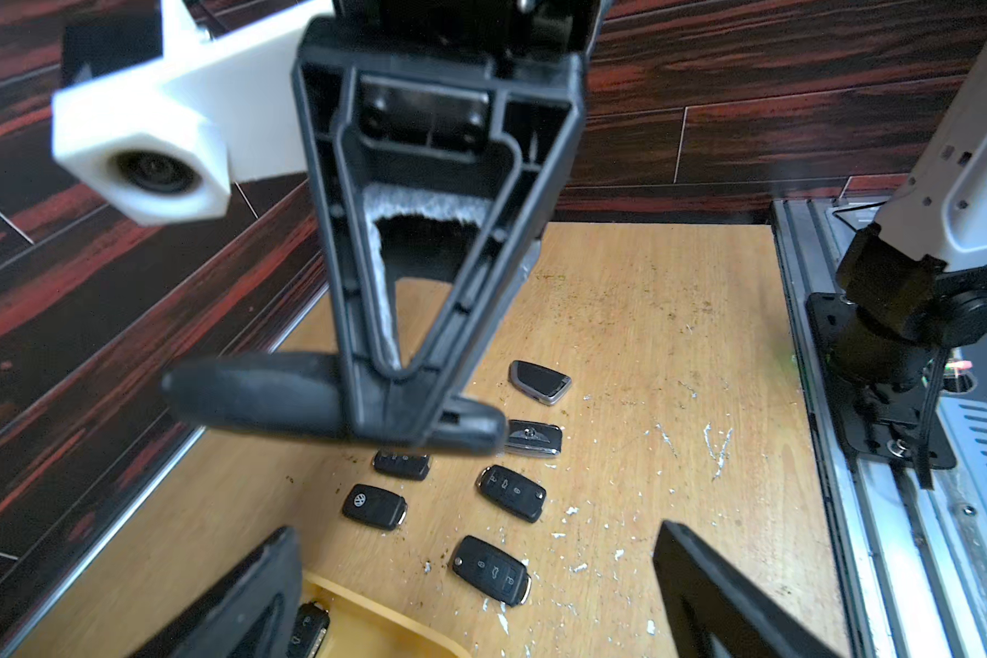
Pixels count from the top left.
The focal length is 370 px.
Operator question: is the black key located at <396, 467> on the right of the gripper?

no

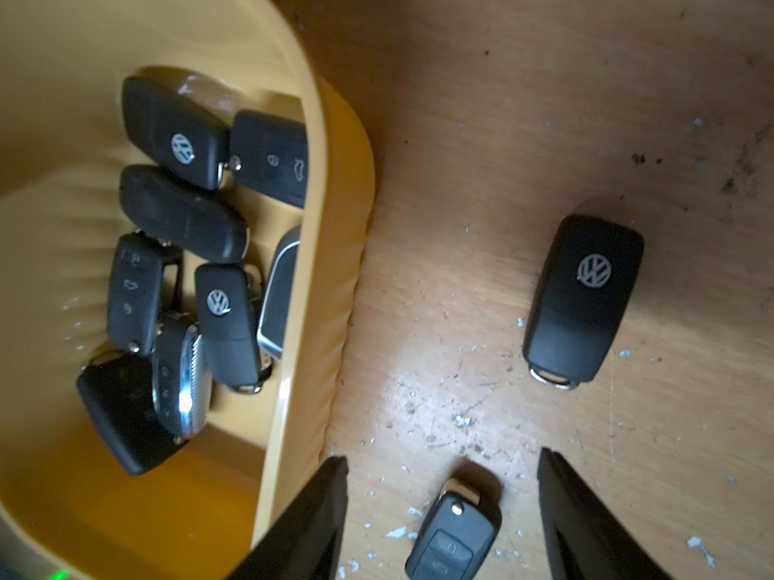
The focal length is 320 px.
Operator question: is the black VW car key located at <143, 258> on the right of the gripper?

no

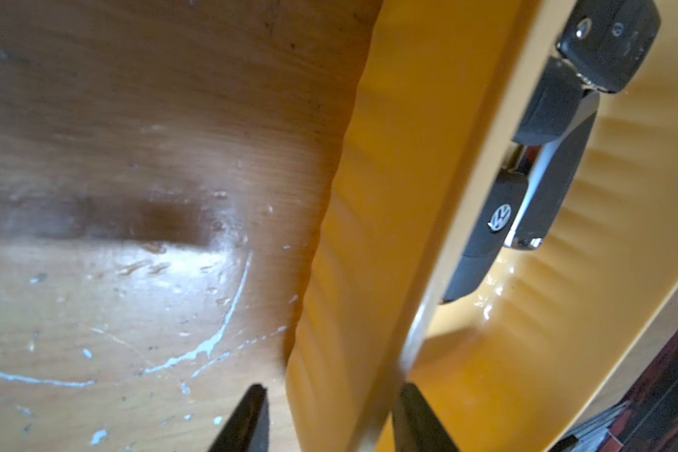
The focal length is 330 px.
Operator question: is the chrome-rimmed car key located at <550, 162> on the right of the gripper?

yes

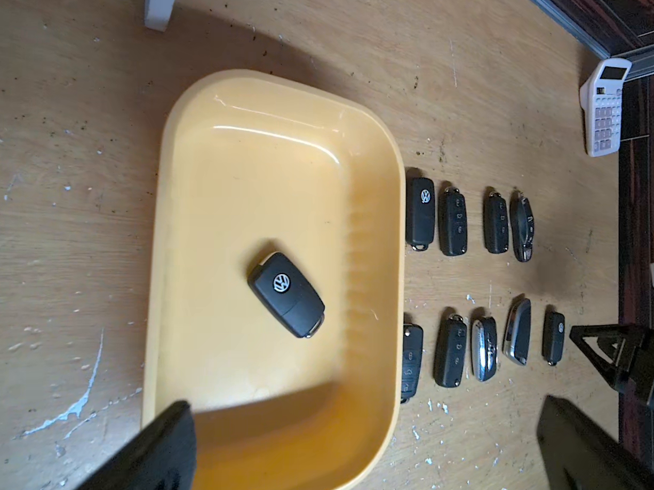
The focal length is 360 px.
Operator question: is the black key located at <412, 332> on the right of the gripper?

yes

